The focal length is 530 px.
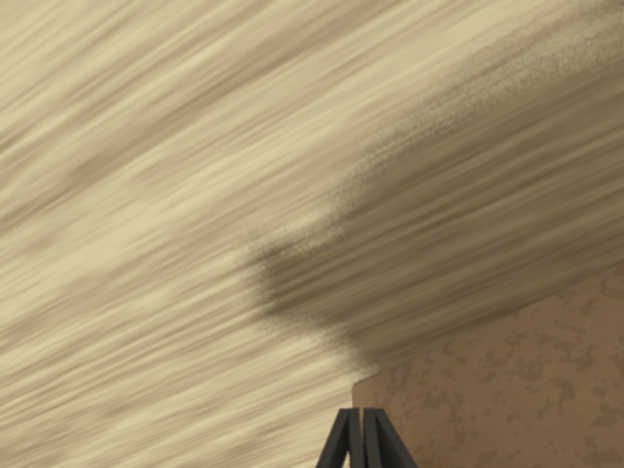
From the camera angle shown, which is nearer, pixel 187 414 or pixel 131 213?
pixel 131 213

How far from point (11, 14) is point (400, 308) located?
0.095m

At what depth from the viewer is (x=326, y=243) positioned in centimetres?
11.3

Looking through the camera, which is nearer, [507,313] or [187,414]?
[507,313]

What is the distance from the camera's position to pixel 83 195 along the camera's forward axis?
0.109 m

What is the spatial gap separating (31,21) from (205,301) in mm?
65

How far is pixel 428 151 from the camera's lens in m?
0.101

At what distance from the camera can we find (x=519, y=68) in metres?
0.093

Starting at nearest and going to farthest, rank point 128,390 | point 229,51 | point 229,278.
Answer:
point 229,51 < point 229,278 < point 128,390

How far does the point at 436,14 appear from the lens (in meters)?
0.088

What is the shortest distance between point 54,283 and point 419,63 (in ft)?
0.303

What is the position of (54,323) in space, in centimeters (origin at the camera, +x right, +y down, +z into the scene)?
(-6.2, 2.2, 12.7)

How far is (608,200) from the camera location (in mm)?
105

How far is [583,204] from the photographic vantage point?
106mm

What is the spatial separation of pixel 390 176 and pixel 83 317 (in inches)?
3.13

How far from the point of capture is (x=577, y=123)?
0.097 meters

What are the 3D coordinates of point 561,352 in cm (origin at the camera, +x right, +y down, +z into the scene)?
(4.9, 2.4, 10.5)
